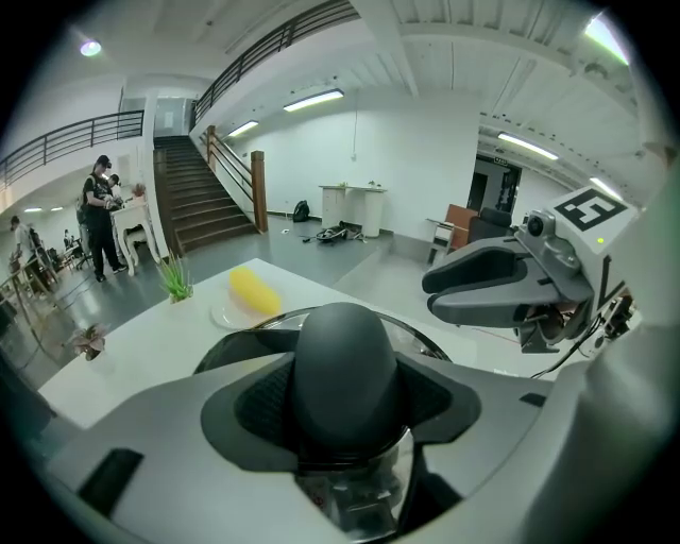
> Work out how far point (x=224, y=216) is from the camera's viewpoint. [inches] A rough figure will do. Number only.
87
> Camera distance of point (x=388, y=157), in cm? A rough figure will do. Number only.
219
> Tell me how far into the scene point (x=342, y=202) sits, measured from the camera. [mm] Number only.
2564
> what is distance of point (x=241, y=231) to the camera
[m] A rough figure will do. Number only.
2.25
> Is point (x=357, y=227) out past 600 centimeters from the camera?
no
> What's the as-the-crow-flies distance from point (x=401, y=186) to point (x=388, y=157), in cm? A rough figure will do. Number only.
52
